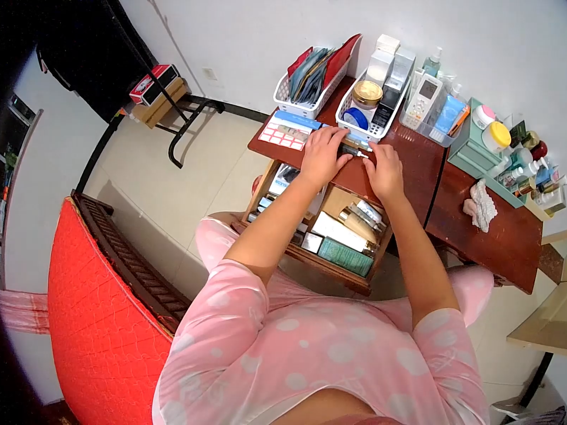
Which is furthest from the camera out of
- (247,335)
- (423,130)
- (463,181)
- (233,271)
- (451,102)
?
(423,130)

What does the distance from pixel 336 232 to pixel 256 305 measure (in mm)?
313

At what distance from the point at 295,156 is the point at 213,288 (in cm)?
35.6

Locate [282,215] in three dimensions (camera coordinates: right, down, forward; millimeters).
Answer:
(-3, 6, 398)

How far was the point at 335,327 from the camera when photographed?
0.926 feet

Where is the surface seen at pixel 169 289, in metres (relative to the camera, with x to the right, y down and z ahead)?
(-0.492, 0.310, 0.785)

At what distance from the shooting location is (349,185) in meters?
0.471

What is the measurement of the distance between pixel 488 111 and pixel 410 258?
1.336ft

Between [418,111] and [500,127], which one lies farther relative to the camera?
[418,111]

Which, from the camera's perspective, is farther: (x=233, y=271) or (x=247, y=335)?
(x=233, y=271)

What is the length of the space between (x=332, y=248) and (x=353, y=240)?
58mm

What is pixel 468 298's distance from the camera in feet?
1.172

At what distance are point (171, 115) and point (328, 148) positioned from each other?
1296 millimetres

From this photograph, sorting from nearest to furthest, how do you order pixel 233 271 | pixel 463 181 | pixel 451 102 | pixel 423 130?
pixel 233 271, pixel 451 102, pixel 463 181, pixel 423 130

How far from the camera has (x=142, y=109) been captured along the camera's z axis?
1.029 meters

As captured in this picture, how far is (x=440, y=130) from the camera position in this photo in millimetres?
422

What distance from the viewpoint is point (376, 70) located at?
396 mm

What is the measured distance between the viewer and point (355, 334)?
26.8 cm

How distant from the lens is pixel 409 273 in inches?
13.66

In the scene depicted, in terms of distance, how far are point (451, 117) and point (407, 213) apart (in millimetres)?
295

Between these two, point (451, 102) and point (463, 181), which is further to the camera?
point (463, 181)

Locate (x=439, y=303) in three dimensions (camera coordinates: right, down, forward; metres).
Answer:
(0.271, 0.162, 0.287)

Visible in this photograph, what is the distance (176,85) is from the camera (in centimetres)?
100.5
